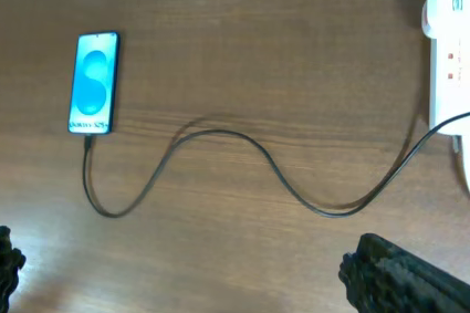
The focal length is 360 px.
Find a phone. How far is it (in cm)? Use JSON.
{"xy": [98, 44], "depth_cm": 56.3}
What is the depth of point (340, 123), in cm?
43.8
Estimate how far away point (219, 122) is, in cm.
48.8
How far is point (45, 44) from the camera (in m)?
0.612
